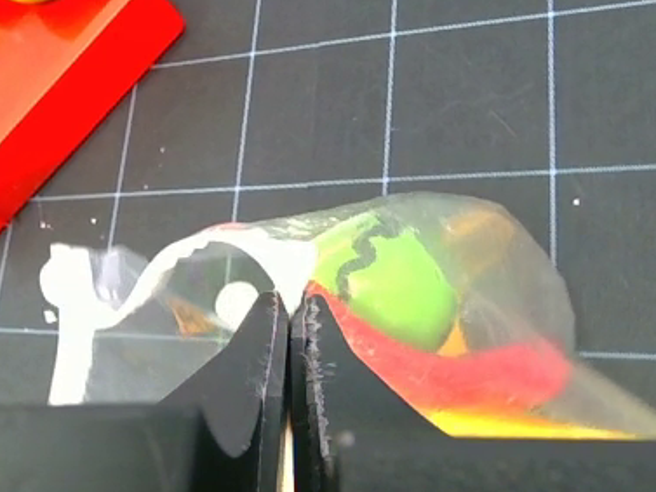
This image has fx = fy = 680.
<question>What's the depth of pixel 545,225 in this frame?
A: 99.7cm
B: 63.7cm
C: 40.7cm
D: 26.0cm</question>
<answer>C</answer>
<question>Give me the depth of pixel 136,56.
A: 32.6cm
B: 20.6cm
C: 51.6cm
D: 81.8cm</question>
<answer>C</answer>
<question>Would you say pixel 507,66 lies more than 87cm from where the camera is?
A: Yes
B: No</question>
<answer>B</answer>
<question>What's the z-distance of pixel 571,320 from the camera?
A: 73.7cm
B: 20.4cm
C: 38.8cm
D: 140.0cm</question>
<answer>C</answer>
